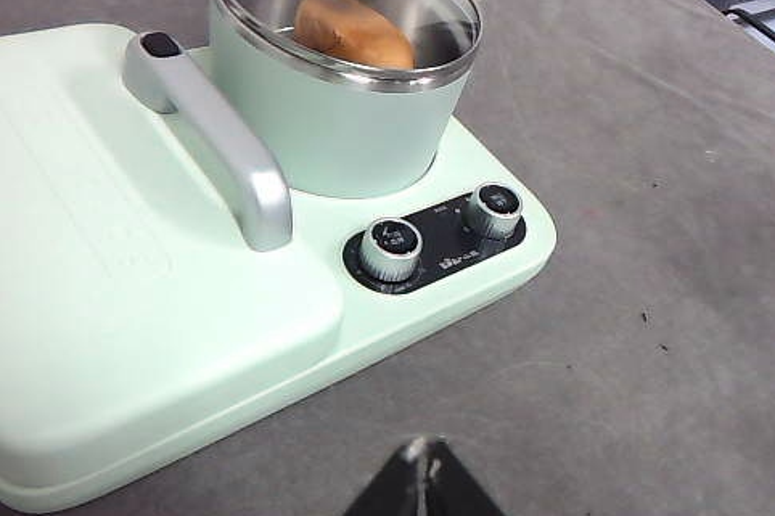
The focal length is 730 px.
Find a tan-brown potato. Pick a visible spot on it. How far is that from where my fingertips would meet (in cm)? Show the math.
Where the fingertips would meet: at (427, 467), depth ≈ 12.3 cm
Tan-brown potato: at (354, 32), depth ≈ 41.7 cm
Forward = object depth - fingertip depth = 41.7 - 12.3 = 29.4 cm
Right of the fingertips ≈ -3.9 cm
Down from the fingertips ≈ -17.7 cm
Distance = sqrt(forward^2 + right^2 + down^2) = sqrt(29.4^2 + (-3.9)^2 + (-17.7)^2) = 34.5 cm
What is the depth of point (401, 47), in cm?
43.0
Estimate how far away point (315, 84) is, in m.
0.380
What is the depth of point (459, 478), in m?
0.104
